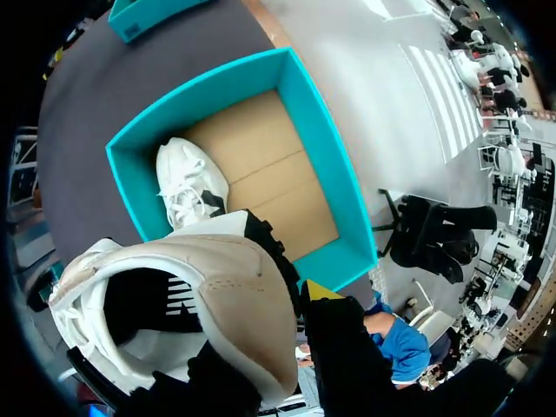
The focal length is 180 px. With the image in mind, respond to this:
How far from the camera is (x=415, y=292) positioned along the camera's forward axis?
182.6cm

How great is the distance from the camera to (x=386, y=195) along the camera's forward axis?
1.261 metres

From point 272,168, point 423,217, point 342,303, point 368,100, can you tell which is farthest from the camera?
point 423,217

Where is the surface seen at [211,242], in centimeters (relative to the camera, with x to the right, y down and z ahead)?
(-4.0, 1.5, 8.5)

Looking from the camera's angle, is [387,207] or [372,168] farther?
[387,207]

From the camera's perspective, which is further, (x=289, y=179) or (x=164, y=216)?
(x=289, y=179)

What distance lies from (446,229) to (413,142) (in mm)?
504

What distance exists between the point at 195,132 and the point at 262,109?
0.450ft

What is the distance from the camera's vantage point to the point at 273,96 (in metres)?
0.305

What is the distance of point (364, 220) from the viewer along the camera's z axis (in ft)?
0.843

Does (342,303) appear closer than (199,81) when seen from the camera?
Yes

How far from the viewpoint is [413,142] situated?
63.7 cm

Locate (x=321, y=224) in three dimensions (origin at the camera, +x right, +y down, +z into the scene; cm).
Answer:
(6.6, 2.4, 38.9)

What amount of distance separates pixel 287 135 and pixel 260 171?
0.088 m

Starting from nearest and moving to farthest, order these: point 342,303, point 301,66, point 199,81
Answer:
point 342,303 → point 199,81 → point 301,66

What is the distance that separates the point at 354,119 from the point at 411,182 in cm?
47.3

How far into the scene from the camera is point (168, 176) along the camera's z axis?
0.773ft

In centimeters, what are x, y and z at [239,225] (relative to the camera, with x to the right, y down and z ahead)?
(-3.6, 0.8, 12.3)

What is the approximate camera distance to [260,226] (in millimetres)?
133

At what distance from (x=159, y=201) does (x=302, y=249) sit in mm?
309

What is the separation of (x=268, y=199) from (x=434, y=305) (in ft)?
11.567

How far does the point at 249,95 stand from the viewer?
0.934 feet

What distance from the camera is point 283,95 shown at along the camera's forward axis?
0.947 feet
